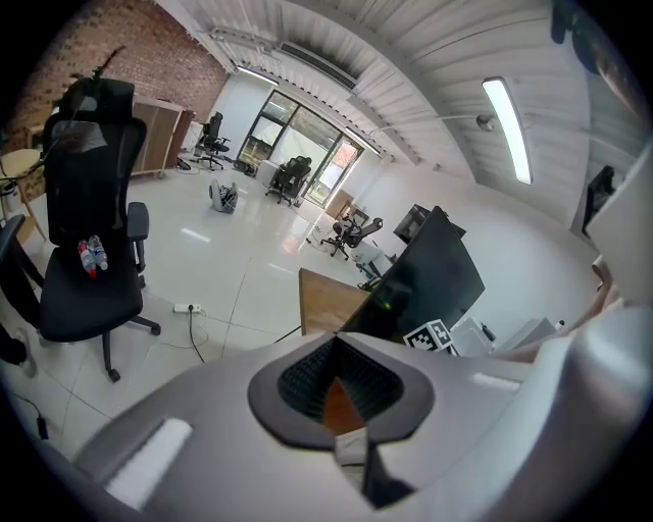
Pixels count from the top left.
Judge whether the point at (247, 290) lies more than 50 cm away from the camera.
yep

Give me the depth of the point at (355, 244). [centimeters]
276.3 cm, roughly.

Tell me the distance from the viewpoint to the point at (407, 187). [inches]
Looks like 130.0 in.

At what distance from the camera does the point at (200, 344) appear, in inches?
Maybe 26.3 in.

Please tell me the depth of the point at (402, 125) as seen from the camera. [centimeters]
Estimated at 232.0 cm.

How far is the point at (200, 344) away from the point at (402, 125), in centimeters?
It comes to 416.0 cm.

